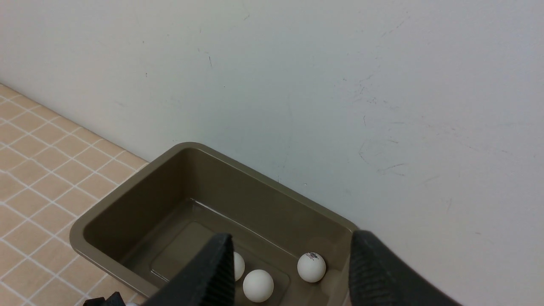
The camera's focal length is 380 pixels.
distance camera the white table tennis ball seen at 310,266
about 0.527 m
Judging by the image, how wide do you think the white table tennis ball seen at 310,266 is?
about 0.040 m
